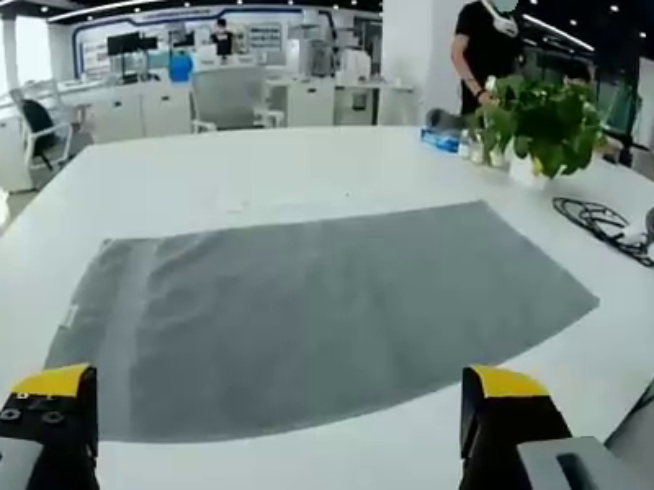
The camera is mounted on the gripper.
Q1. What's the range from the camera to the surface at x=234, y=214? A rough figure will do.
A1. approx. 0.57 m

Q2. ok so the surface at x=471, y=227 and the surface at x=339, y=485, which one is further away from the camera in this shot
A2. the surface at x=471, y=227

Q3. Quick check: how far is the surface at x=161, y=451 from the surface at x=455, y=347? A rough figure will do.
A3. approx. 0.30 m

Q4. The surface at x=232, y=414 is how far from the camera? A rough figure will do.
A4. approx. 0.26 m

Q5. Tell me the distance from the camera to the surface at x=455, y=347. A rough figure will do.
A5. approx. 0.35 m

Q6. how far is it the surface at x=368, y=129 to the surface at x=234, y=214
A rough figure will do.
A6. approx. 0.77 m

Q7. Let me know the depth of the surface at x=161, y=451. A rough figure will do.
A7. approx. 0.22 m

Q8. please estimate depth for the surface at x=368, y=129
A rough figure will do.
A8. approx. 1.18 m

